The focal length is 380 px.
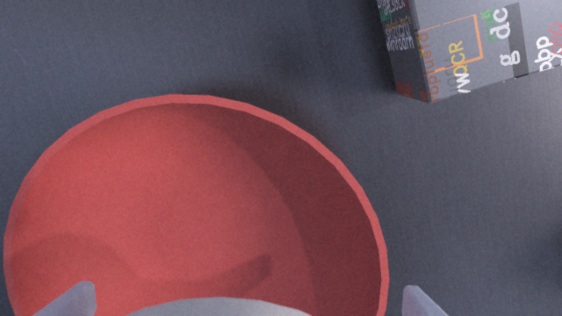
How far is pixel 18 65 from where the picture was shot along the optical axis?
0.177 m

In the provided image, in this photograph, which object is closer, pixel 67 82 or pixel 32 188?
pixel 32 188

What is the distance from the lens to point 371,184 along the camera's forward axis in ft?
0.620

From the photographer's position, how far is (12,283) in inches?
6.01

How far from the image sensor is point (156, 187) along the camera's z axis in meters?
0.186

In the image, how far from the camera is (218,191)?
18.7 centimetres

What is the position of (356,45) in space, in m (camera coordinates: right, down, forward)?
(0.034, -0.051, 0.173)

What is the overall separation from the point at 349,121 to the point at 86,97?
12.5 centimetres

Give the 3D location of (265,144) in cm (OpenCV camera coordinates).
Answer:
(-0.7, -0.6, 16.8)

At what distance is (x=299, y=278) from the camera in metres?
0.194

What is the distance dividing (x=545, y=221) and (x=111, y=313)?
0.222 metres

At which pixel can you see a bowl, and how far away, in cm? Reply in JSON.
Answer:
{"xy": [194, 214], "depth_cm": 19.0}

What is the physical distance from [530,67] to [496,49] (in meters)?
0.014

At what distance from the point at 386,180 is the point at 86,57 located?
15.4 centimetres

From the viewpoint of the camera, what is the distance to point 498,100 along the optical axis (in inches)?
7.02

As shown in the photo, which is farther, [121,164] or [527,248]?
[527,248]

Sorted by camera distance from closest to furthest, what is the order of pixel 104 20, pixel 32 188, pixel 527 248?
pixel 32 188
pixel 104 20
pixel 527 248

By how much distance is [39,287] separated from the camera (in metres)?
0.166
